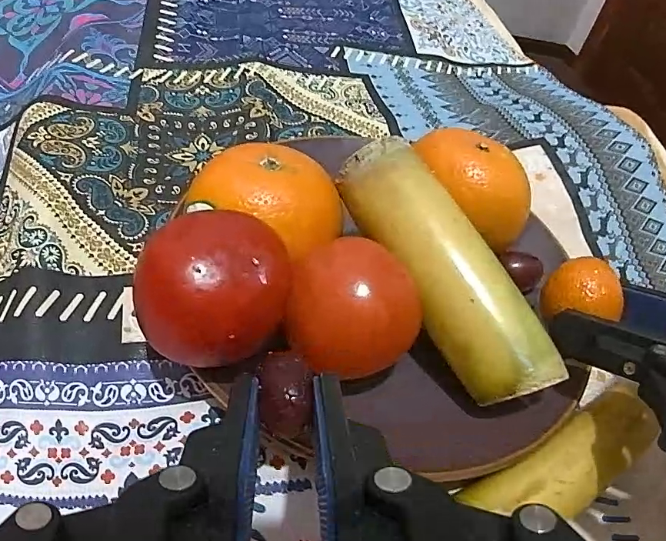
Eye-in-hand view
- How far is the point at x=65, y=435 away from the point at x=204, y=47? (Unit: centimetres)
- about 27.3 centimetres
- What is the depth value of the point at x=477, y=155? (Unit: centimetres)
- about 20.3 centimetres
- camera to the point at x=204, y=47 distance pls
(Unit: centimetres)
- about 30.3 centimetres
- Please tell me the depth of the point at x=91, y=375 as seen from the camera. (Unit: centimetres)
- about 15.5 centimetres
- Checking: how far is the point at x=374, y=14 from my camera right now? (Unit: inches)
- about 14.6 inches
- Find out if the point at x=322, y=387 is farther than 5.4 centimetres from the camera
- yes
